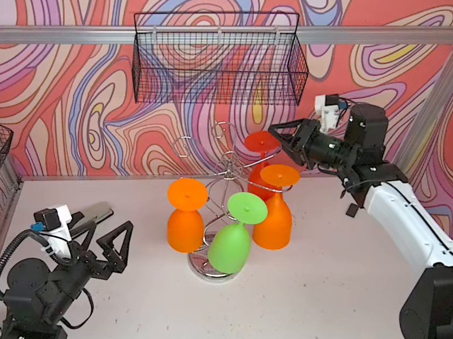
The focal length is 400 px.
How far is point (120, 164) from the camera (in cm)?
124.7
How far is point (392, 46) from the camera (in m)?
0.982
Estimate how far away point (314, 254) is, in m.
1.061
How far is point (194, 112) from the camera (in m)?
1.119
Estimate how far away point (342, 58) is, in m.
1.013
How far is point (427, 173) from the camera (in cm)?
113.4
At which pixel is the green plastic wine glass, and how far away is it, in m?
(228, 253), 0.794 m
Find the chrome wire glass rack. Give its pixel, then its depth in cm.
(218, 142), 119.9 cm
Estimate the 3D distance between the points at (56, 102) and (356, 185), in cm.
80.3
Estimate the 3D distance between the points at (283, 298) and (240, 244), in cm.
27.2
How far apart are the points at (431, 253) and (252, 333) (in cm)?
48.0
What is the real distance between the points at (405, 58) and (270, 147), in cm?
48.4
